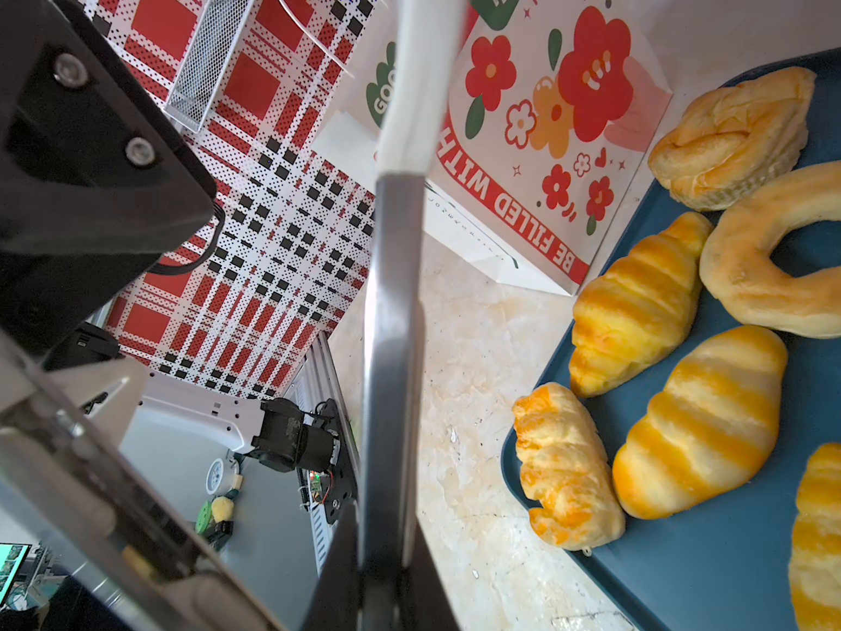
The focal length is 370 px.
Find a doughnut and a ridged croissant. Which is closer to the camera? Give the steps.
Doughnut: at (803, 200), depth ≈ 22.2 cm
Ridged croissant: at (559, 448), depth ≈ 27.1 cm
Comparison: 22.2 < 27.1
Closer: doughnut
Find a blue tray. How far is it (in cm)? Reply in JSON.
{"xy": [694, 571], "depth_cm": 22.4}
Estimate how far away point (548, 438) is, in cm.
28.4
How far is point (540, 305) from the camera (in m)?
0.394
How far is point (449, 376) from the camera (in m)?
0.464
